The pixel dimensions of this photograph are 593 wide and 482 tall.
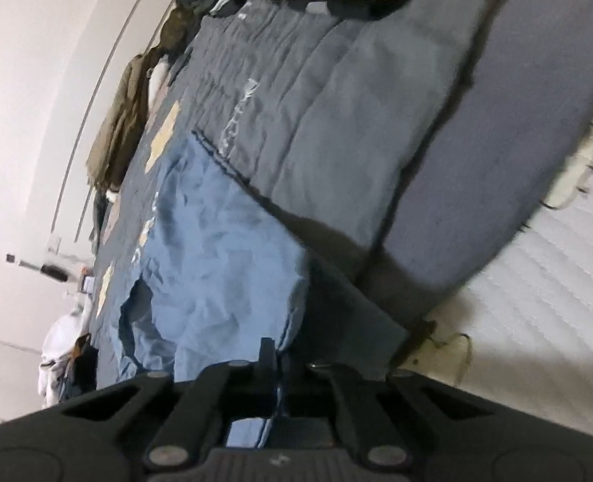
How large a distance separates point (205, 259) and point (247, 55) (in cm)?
29.6

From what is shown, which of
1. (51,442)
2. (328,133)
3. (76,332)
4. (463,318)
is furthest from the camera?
(76,332)

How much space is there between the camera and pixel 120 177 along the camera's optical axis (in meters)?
1.53

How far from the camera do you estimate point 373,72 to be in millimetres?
210

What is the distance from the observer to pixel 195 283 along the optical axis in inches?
13.44

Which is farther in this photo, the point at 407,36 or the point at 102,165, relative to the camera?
the point at 102,165

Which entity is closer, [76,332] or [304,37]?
[304,37]

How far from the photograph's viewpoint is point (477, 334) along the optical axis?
146 mm

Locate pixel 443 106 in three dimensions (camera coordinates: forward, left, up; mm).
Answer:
(169, -74, 68)

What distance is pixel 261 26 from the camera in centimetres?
46.6

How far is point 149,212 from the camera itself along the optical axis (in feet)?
2.47

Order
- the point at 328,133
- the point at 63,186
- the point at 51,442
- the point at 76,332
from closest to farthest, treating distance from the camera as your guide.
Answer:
the point at 51,442 < the point at 328,133 < the point at 76,332 < the point at 63,186

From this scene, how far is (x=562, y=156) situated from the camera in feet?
0.41

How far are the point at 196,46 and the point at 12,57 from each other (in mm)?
1242

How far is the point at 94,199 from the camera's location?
1743 mm

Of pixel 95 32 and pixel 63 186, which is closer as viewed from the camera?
pixel 95 32

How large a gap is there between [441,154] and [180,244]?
32.6 cm

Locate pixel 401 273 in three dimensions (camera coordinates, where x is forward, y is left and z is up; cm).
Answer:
(17.9, -5.2, -1.5)

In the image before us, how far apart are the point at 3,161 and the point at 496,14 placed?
89.41 inches

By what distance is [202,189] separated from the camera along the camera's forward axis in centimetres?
39.7

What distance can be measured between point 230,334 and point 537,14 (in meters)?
0.28

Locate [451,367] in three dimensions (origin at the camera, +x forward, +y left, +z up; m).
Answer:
(0.151, -0.070, -0.056)

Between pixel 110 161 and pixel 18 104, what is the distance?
73.7 centimetres
